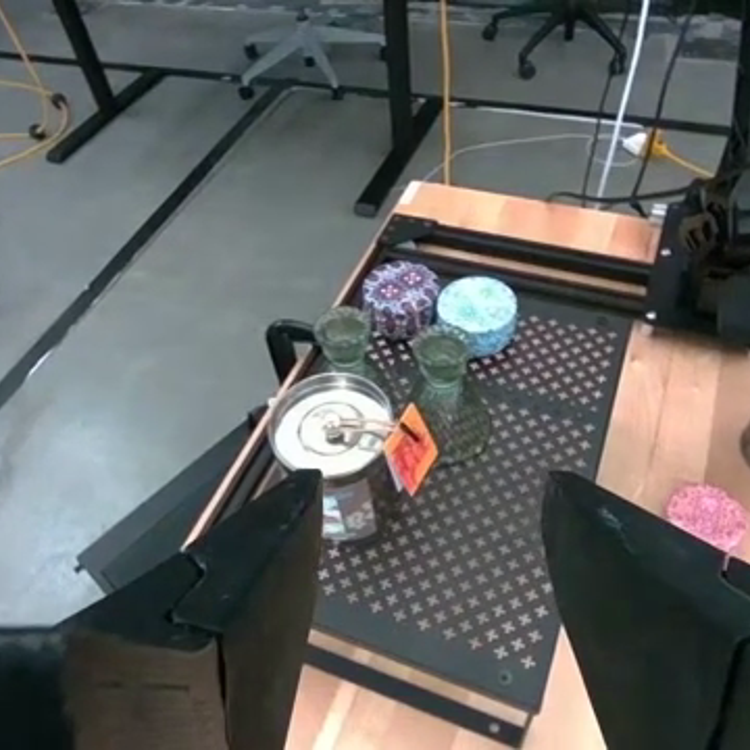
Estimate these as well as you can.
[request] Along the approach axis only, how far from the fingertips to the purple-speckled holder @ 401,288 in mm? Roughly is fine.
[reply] 442 millimetres.
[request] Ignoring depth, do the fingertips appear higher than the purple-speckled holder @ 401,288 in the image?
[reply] No.
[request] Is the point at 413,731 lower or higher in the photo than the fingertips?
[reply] Lower.
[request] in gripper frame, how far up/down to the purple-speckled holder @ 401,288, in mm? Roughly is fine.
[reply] Down by 60 millimetres.
